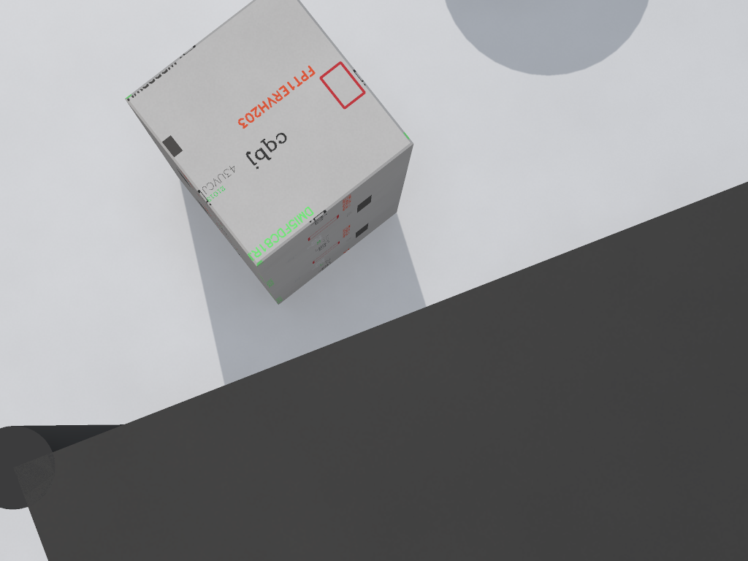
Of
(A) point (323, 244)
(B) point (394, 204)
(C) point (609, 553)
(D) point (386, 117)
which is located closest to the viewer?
(C) point (609, 553)

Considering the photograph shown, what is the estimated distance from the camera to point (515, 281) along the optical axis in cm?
34.8

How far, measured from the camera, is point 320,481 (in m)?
0.345

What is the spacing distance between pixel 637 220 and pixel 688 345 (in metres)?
0.424

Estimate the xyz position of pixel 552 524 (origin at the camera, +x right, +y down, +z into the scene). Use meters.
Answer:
(0.035, 0.048, 0.345)

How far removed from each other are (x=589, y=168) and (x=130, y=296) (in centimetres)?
20.7

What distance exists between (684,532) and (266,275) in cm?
29.6

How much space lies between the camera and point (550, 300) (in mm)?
348

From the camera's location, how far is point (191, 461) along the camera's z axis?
34.4 centimetres

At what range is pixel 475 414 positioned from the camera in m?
0.346

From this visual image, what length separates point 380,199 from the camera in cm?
66.3

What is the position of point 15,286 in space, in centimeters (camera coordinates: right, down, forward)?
(-15.5, 0.3, 76.0)

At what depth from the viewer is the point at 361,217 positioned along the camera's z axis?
0.675 metres

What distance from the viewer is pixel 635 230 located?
1.147 feet

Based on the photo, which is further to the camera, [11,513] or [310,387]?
[11,513]

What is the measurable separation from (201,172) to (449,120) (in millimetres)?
218

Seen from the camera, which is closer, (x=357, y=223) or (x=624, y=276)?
(x=624, y=276)
